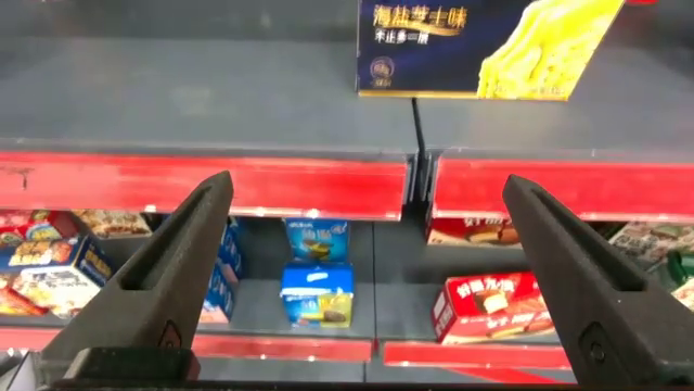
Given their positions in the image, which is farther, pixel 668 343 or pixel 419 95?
pixel 419 95

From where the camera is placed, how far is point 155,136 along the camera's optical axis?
9.60 inches

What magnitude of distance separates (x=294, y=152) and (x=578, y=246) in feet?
0.585

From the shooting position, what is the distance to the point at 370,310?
0.575 m

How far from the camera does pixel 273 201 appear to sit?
24.5 cm

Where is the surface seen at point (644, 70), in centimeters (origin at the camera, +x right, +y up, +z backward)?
(25.2, 10.3, -29.0)

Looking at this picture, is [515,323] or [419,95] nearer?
[419,95]

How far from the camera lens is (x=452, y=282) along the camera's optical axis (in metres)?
0.492

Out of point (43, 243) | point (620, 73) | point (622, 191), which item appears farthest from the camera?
point (43, 243)

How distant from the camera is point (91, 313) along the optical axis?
69 mm

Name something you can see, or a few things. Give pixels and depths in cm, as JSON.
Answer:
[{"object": "dark blue box", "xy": [476, 43], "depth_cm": 23.8}]

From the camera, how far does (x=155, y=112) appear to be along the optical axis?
0.260 m

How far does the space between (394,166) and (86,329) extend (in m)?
0.190

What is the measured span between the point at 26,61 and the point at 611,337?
42.8cm

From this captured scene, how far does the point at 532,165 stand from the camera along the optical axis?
23.0 cm

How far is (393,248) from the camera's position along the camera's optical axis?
0.642 metres

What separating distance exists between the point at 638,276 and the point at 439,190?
162mm

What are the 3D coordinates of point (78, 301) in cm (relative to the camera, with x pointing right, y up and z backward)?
(-39.0, -15.9, -51.1)
